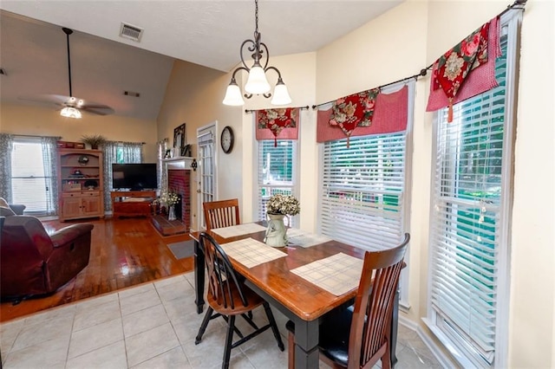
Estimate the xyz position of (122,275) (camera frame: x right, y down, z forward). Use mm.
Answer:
(-1929, 1130, 2854)

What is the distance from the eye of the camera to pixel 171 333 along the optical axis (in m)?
1.81

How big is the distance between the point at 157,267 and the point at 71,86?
5.07 meters

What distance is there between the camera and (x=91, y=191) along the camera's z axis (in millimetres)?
6016

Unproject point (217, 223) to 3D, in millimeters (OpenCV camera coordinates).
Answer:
(-633, 405, 2404)

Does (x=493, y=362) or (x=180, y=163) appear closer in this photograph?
(x=493, y=362)

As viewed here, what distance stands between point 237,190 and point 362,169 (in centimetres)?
167

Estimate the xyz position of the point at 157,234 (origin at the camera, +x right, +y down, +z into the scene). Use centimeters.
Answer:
(-245, 102, 466)

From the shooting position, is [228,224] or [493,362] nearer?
[493,362]

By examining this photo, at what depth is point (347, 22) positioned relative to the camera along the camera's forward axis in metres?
2.15

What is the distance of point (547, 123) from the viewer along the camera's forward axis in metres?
0.92

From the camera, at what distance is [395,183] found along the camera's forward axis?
1966 millimetres

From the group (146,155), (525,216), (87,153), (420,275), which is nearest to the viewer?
(525,216)

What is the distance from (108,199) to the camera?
6422 mm

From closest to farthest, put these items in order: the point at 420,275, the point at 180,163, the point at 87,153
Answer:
the point at 420,275 → the point at 180,163 → the point at 87,153

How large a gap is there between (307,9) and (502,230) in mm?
2129

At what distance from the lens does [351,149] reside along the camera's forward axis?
90.8 inches

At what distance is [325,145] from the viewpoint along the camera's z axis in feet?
8.56

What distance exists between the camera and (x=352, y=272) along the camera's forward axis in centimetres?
129

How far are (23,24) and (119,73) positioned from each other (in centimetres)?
163

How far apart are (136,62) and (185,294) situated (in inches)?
208

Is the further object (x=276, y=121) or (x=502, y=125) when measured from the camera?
(x=276, y=121)

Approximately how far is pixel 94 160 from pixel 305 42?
6.49 m
